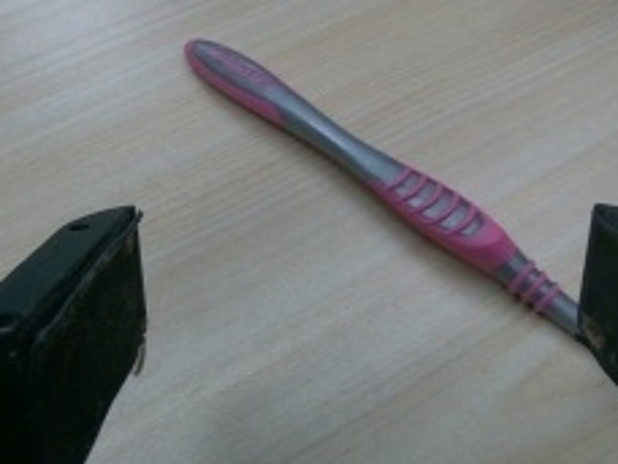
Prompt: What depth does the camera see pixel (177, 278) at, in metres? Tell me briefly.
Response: Along the camera's viewing axis, pixel (177, 278) is 0.139 m out.

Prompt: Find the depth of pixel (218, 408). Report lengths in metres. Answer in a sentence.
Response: The distance from the camera to pixel (218, 408) comes out to 0.124 m.

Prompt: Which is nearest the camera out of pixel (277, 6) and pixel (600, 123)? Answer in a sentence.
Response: Between pixel (277, 6) and pixel (600, 123), the one that comes first in depth is pixel (600, 123).

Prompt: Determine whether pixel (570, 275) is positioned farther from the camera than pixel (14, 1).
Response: No.

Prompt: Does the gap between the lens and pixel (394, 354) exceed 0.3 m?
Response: No.

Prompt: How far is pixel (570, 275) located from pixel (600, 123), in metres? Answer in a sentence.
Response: Pixel (600, 123) lies at a distance from pixel (570, 275) of about 0.051 m.

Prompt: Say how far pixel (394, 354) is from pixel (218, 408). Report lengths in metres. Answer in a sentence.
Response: The actual distance between pixel (394, 354) and pixel (218, 408) is close to 0.040 m.

